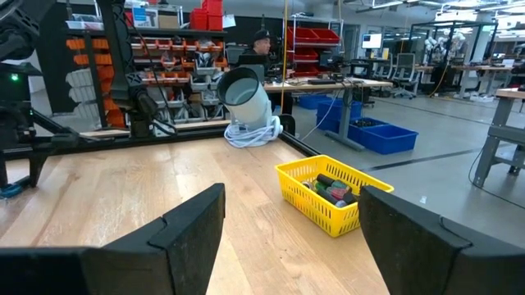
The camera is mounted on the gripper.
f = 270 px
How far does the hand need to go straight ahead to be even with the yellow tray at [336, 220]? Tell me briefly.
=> The approach depth from the fingertips to the yellow tray at [336, 220] is about 19.3cm.
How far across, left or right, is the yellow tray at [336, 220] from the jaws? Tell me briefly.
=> Taken left-right from the claw, the yellow tray at [336, 220] is located 8.3cm to the right.
